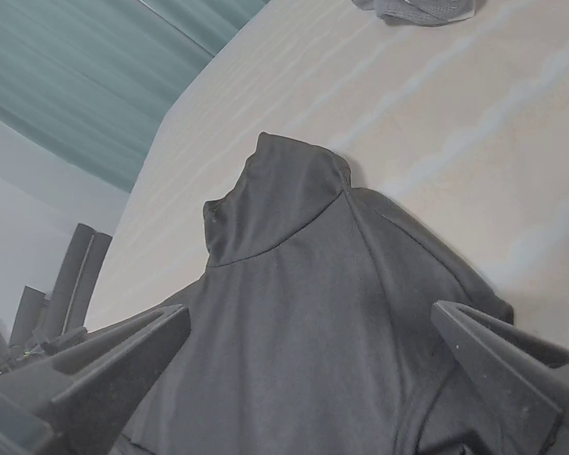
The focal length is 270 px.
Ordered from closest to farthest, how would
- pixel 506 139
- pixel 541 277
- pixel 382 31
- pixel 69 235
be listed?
pixel 541 277, pixel 506 139, pixel 382 31, pixel 69 235

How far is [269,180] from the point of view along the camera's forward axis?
0.254m

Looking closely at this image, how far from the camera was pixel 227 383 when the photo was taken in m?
0.202

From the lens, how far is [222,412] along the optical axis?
0.194 m

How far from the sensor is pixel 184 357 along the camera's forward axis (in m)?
0.261

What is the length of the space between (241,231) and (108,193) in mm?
2630

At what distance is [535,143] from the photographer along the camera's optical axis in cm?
10.3

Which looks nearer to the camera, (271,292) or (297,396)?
(297,396)

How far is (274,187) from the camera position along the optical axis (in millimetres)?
243

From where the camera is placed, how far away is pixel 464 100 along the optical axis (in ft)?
0.470

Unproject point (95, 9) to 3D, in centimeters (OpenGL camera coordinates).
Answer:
(-113.3, 117.1, -101.7)

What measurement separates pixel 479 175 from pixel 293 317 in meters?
0.147

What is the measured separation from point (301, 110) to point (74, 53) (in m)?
1.933

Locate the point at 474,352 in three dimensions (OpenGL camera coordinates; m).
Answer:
(0.054, -0.039, -0.065)

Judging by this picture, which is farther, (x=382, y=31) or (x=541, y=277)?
(x=382, y=31)

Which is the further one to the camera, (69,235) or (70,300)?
(69,235)

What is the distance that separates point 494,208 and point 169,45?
5.712 feet

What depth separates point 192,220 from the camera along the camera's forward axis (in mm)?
392

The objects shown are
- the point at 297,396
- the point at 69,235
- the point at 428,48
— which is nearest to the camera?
the point at 297,396

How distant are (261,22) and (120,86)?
1340 millimetres

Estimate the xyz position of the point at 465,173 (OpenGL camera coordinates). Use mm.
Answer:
(105, 28, -133)

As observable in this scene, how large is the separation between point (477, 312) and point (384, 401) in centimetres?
7.4

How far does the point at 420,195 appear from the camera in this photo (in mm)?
151
